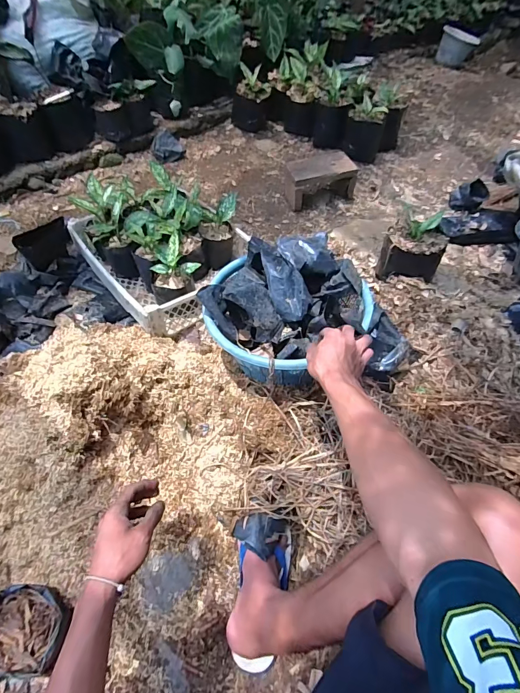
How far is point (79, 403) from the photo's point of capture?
0.653 metres

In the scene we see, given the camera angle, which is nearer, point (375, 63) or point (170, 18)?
point (170, 18)

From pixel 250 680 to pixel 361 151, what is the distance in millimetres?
1763

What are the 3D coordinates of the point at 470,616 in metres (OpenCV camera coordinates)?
(0.141, 0.181, 0.243)

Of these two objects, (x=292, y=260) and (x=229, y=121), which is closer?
(x=292, y=260)

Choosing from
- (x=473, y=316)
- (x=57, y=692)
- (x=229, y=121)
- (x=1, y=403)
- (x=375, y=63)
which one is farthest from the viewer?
(x=375, y=63)

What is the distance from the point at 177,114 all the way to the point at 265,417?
140.4cm

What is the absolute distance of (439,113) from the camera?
6.236 ft

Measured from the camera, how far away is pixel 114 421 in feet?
2.384

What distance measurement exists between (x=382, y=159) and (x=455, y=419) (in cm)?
135.2

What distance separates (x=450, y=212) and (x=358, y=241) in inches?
17.96

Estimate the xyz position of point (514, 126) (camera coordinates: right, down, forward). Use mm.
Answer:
(1350, -1170, 1930)

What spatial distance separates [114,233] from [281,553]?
0.919m

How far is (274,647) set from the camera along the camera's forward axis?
0.531 m

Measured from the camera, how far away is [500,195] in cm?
148.0

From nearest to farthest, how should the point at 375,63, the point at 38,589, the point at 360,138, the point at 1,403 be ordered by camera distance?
the point at 38,589 < the point at 1,403 < the point at 360,138 < the point at 375,63

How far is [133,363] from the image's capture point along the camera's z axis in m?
0.741

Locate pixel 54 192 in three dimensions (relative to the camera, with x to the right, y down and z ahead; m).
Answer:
(-0.780, -0.585, 1.380)

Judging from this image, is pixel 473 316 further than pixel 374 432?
Yes

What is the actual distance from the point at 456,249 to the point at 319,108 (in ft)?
2.930

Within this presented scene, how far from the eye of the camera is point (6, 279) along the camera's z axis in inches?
40.35

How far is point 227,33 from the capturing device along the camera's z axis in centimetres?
155.9

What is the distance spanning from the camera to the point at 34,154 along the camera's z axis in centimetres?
136.5
